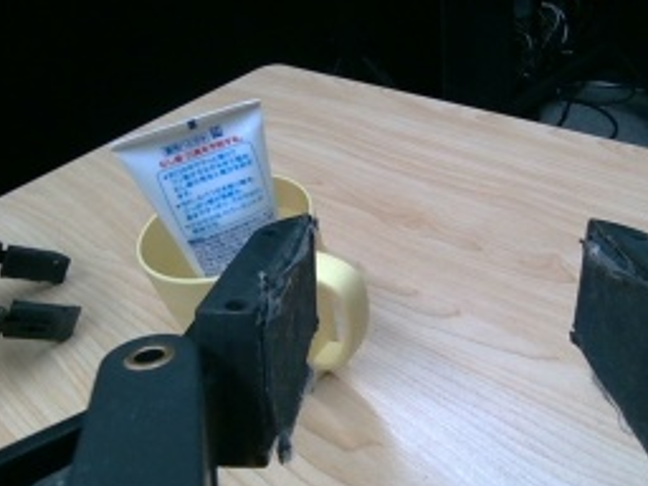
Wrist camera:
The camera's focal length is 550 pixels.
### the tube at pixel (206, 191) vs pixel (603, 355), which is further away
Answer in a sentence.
For the tube at pixel (206, 191) versus pixel (603, 355), the deeper object is the tube at pixel (206, 191).

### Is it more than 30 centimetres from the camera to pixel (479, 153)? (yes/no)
Yes

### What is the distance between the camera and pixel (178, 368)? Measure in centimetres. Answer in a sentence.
Pixel (178, 368) has a depth from the camera of 6.8 centimetres.

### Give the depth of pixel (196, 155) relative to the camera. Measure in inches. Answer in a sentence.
In this image, the depth of pixel (196, 155) is roughly 9.5 inches.

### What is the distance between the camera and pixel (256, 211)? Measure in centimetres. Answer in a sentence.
The distance between the lens and pixel (256, 211) is 25.6 centimetres.

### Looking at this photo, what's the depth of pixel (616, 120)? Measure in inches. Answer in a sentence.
Along the camera's viewing axis, pixel (616, 120) is 64.4 inches out.

